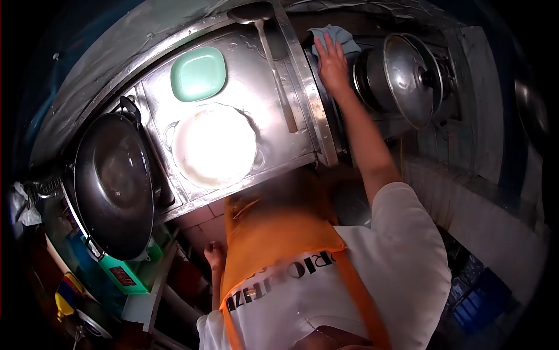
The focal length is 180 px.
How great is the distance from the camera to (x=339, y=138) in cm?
60.5

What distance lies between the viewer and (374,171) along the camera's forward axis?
12.66 inches

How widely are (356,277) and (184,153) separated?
0.425 metres

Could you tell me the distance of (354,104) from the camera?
34.1 centimetres

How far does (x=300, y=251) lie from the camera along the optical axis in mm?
236

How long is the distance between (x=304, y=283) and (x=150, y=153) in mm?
518

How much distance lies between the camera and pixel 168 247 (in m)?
1.052

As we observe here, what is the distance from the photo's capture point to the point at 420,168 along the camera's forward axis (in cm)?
95.0

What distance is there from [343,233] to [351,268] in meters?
0.078

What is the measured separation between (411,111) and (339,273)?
0.336 meters

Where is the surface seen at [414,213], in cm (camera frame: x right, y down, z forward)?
(18.3, 4.0, 19.8)

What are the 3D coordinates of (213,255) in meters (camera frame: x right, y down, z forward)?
(-0.242, 0.246, 0.549)

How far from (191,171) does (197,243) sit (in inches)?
46.94

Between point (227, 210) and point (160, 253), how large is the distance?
34.13 inches

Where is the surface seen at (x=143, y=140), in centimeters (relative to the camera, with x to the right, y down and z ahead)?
(-40.4, -12.5, 39.0)

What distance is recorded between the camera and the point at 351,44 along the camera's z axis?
371mm

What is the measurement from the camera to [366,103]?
0.458 m

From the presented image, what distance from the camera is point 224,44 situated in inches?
13.41
